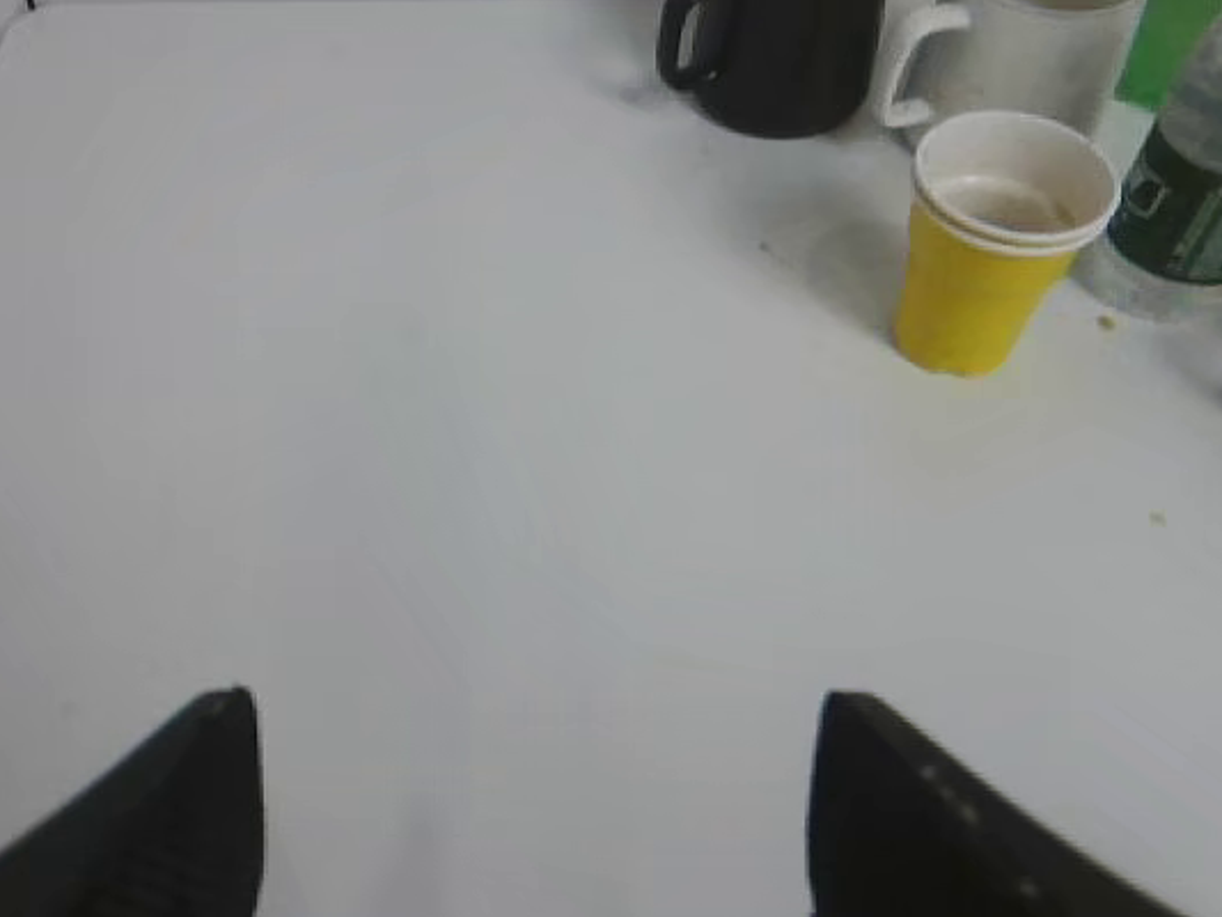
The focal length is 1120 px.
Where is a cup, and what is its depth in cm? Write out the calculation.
Pixel: (1035, 33)
Edges: (886, 50), (1126, 50)
Size in the image = 1126 − 886 = 240 px
Real size ≈ 10.0 cm
Depth = focal length × real size ÷ size in the image = 1120 × 10.0 ÷ 240 = 46.7 cm
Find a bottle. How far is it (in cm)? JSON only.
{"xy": [1165, 257], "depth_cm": 46.0}
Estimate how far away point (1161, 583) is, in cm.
39.6
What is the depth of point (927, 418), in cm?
44.8
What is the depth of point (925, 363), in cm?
46.3
